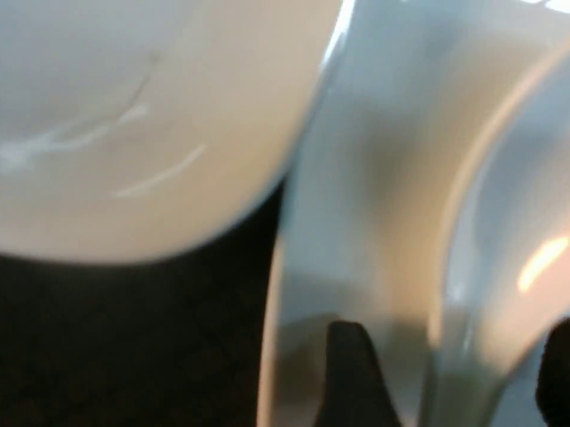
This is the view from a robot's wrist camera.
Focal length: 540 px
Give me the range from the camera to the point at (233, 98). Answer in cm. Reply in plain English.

Close to 12.0 centimetres.

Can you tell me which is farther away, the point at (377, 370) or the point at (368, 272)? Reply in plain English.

The point at (368, 272) sits farther back.

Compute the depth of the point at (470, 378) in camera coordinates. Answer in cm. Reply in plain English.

The point at (470, 378) sits about 12.2 centimetres away.

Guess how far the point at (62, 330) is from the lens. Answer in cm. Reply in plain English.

Around 13.6 centimetres.

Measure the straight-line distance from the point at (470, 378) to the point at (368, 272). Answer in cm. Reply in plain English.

It's about 3.3 centimetres.

